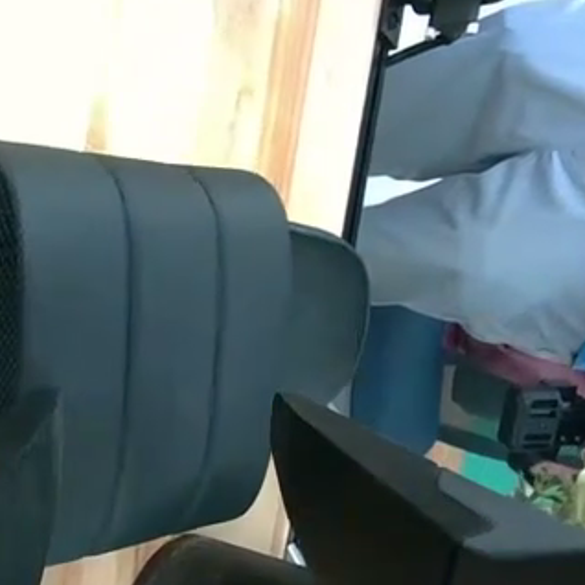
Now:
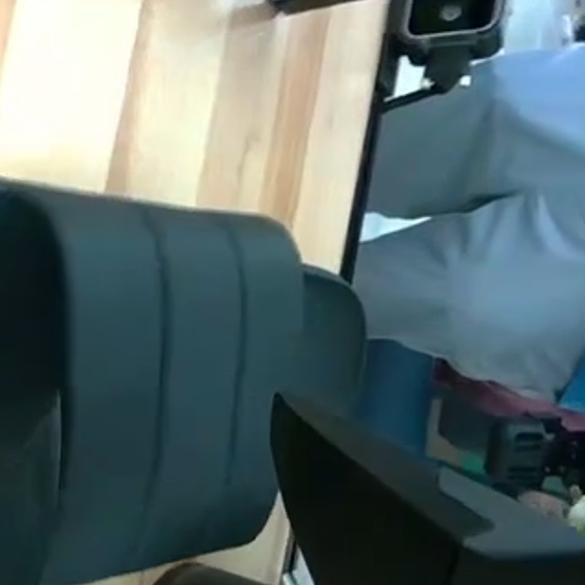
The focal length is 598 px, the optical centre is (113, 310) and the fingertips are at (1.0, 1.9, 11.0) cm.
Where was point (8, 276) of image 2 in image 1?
out of view
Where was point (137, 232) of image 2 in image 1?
[103, 191]
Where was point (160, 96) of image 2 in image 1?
[143, 47]
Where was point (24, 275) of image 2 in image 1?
out of view
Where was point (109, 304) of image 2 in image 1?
[70, 269]
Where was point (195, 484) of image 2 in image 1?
[173, 459]
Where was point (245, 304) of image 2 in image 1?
[224, 265]
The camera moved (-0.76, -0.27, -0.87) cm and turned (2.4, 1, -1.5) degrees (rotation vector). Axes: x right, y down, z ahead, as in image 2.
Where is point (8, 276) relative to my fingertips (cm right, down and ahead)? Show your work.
Match in image 1: out of view, so can't triangulate
Depth ≈ 11.9 cm
Right of the camera = (x - centre x) · depth / focal length = (8 - 113) · 11.9 / 598 = -2.1 cm
Down from the camera = (y - centre y) · depth / focal length = (276 - 310) · 11.9 / 598 = -0.7 cm
From the fingertips = (right, down, depth) - fingertips = (-2.1, -0.7, 11.9) - (1.0, 1.9, 11.0) = (-3.1, -2.6, 0.9) cm
Between the fingers? no
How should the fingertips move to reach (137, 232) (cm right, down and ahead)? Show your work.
Match in image 1: (103, 191)
Lens distortion: small
Corrected for the turn = (103, 191) rotated by (-2.4, -1, 1.5) degrees = (95, 216)
Disparity in x = 95 - 137 = -42 px
Pixels from centre = 95 - 113 = -18 px
Depth = (focal length · move right - pixels from centre · move ahead) / disparity = (598 · (-0.76) - (-18) · (-0.87)) / (-42) = (-454.48 - 15.66) / (-42) = -470.14 / (-42) = 11.2 cm
Right of the camera = (x - centre x) · depth / focal length = (137 - 113) · 11.2 / 598 = 0.4 cm
Down from the camera = (y - centre y) · depth / focal length = (232 - 310) · 11.2 / 598 = -1.5 cm
From the fingertips = (right, down, depth) - fingertips = (0.4, -1.5, 11.2) - (1.0, 1.9, 11.0) = (-0.6, -3.4, 0.2) cm
Between the fingers? no
